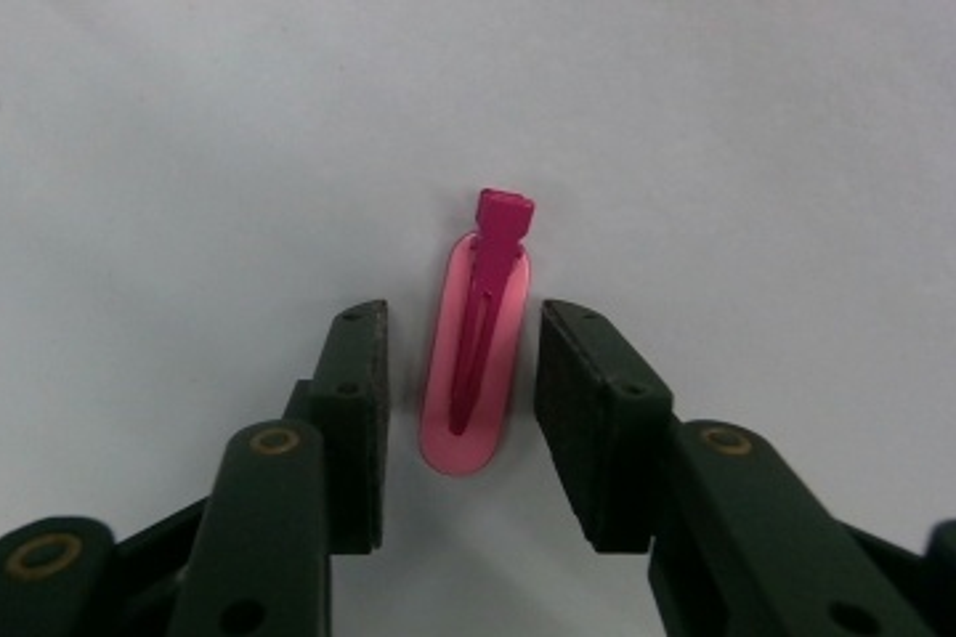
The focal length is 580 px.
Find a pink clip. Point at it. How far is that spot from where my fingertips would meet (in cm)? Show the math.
Where the fingertips would meet: pixel (464, 351), depth ≈ 11.2 cm
Pink clip: pixel (487, 266), depth ≈ 9.5 cm
Forward = object depth - fingertip depth = 9.5 - 11.2 = -1.7 cm
Right of the fingertips ≈ 0.2 cm
Down from the fingertips ≈ -1.5 cm
Total distance = √(forward² + right² + down²) = √((-1.7)² + 0.2² + (-1.5)²) = 2.3 cm
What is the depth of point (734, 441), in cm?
6.7
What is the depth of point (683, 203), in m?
0.104
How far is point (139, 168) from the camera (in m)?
0.102
